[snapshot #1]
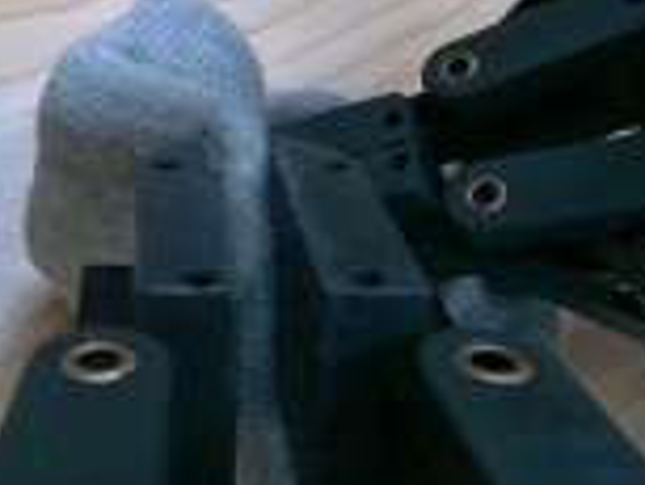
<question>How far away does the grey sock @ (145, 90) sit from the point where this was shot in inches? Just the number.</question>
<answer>3.5</answer>
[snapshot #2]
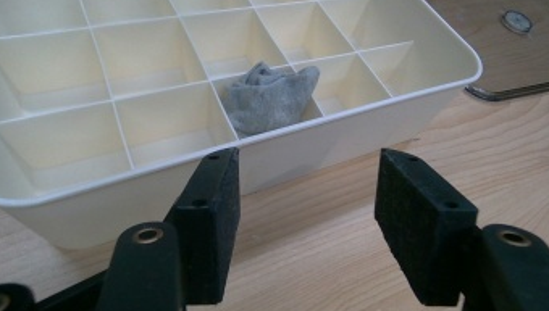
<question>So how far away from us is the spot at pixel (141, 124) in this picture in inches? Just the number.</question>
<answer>8.6</answer>
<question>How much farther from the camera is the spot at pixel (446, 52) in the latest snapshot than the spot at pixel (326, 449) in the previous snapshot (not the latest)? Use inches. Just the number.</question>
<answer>7.0</answer>
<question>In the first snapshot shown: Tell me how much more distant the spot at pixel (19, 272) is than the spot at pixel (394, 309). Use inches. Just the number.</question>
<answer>2.6</answer>
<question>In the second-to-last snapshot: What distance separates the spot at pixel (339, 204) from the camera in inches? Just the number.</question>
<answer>3.5</answer>
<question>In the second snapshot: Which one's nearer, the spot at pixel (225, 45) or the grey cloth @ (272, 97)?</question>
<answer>grey cloth @ (272, 97)</answer>
